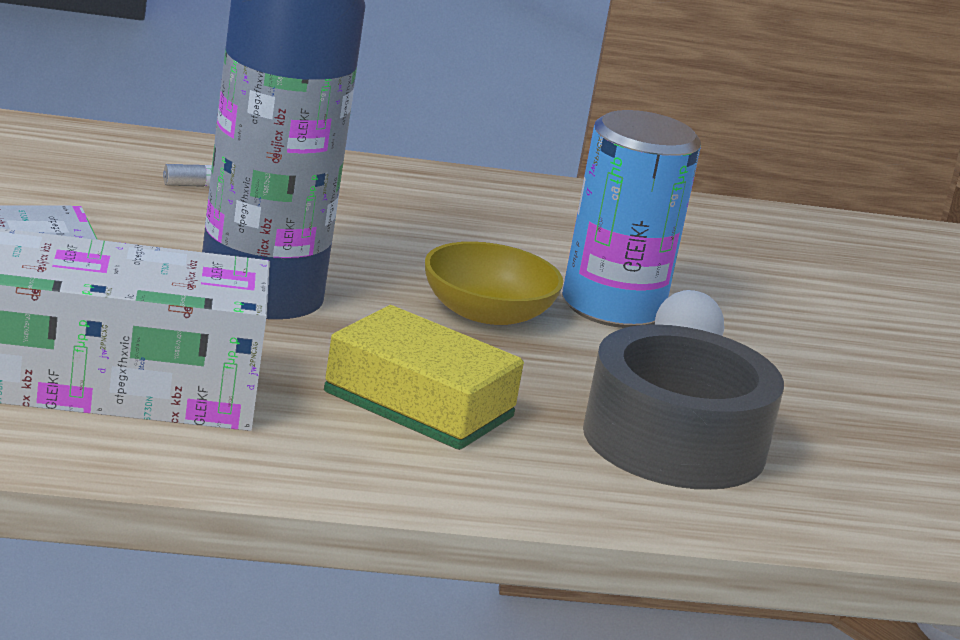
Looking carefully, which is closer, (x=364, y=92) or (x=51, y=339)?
(x=51, y=339)

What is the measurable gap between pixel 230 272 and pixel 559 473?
0.677ft

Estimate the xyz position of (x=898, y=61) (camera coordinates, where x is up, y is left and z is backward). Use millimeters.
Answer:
(283, -458, -2395)

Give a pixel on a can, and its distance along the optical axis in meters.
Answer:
(630, 217), 1.322 meters

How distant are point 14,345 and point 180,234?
0.864ft

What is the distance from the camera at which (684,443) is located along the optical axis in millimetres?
1169

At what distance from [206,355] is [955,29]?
4.755ft

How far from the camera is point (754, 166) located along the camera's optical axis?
243.4 cm

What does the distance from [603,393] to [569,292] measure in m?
0.182

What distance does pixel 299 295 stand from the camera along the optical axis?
129.0cm

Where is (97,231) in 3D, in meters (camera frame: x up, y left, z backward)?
(0.055, 0.238, -1.363)

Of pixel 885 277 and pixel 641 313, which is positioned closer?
pixel 641 313

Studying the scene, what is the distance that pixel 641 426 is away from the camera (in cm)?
117.3

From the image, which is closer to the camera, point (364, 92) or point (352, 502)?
point (352, 502)

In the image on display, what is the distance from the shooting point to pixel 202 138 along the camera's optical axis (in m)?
1.535

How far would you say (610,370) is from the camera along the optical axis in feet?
3.891

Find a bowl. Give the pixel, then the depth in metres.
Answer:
[492, 281], 1.371 metres

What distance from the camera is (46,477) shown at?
3.557ft

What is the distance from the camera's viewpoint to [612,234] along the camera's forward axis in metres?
1.329
